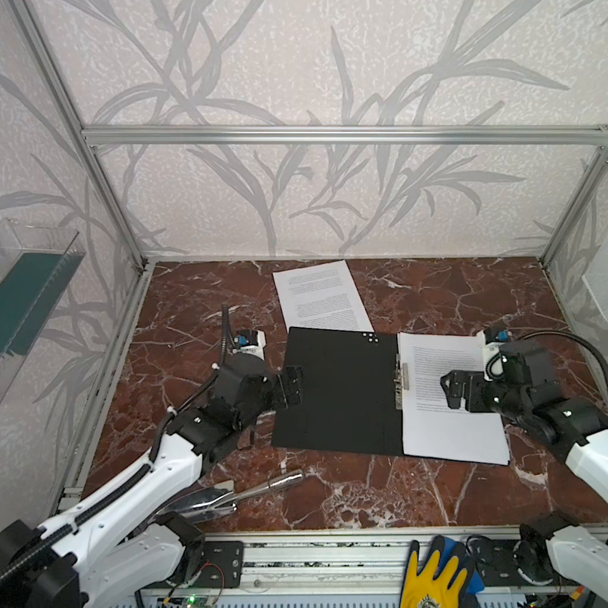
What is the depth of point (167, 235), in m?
1.211
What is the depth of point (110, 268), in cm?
114.2
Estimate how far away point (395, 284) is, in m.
1.186
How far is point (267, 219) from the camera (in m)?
1.182
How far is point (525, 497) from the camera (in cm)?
83.5
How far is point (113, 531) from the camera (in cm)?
45.2
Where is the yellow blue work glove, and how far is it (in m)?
(441, 590), 0.711 m
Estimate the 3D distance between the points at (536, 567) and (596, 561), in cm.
12.6
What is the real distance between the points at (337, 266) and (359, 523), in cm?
66.5
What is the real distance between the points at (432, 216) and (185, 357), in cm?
74.7
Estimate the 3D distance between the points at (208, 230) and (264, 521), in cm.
75.8
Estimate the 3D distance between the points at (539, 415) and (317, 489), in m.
0.462
